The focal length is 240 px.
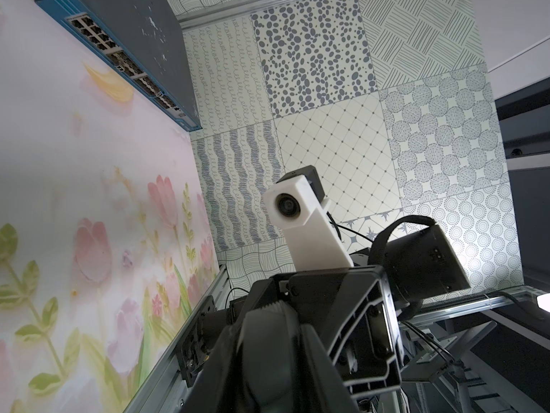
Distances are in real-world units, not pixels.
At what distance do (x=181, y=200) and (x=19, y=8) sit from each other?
365 millimetres

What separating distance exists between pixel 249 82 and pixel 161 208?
0.529m

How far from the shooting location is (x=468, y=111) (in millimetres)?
781

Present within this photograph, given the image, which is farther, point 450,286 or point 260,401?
point 450,286

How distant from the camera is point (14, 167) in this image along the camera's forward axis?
197 mm

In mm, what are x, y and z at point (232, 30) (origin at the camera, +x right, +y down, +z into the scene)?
(-142, -541, 779)

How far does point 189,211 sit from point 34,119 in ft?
1.230

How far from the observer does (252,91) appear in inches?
30.95

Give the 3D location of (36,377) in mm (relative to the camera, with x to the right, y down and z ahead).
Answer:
(-186, 124, 184)

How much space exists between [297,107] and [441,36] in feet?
1.653

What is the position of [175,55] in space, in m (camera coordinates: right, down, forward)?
(-0.247, -0.348, 0.582)

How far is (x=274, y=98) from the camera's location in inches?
30.97

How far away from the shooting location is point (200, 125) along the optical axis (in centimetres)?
69.0

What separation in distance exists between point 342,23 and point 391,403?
102.0 centimetres

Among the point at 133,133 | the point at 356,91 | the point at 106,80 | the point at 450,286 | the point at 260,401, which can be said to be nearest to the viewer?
the point at 260,401

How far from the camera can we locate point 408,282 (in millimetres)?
223

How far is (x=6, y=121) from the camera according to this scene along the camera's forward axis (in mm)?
198

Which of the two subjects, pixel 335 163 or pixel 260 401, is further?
pixel 335 163

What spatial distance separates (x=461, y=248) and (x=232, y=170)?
0.788 m

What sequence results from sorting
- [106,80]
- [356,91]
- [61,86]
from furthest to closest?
1. [356,91]
2. [106,80]
3. [61,86]

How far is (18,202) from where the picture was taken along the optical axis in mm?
195

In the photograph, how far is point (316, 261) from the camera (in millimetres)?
210

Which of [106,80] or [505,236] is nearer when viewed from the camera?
[106,80]
